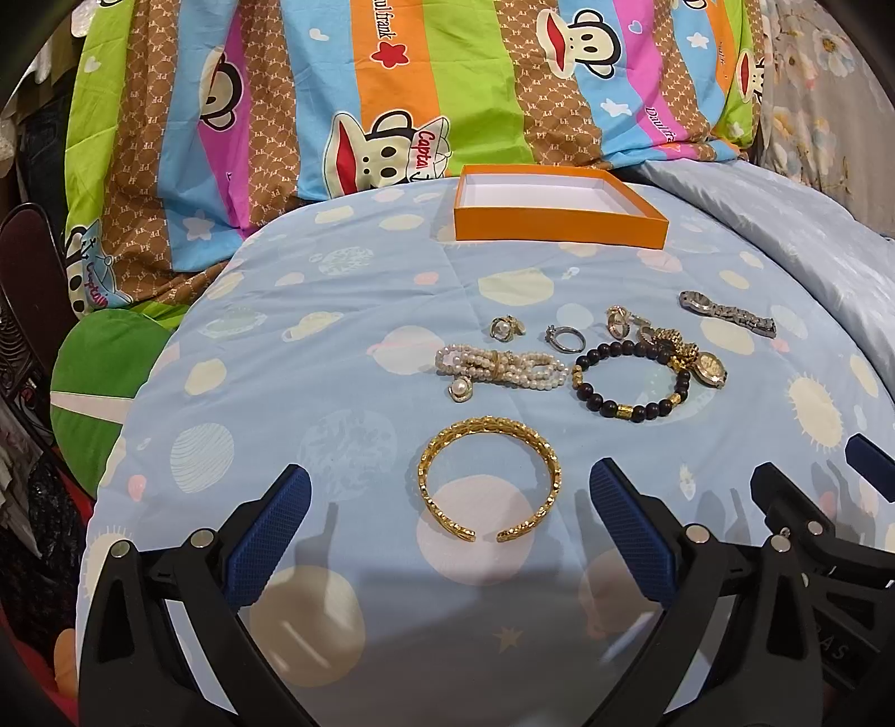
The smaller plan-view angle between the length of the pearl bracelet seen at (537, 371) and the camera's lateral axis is 9°.
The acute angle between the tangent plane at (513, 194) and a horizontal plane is 2°.
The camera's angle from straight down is 45°.
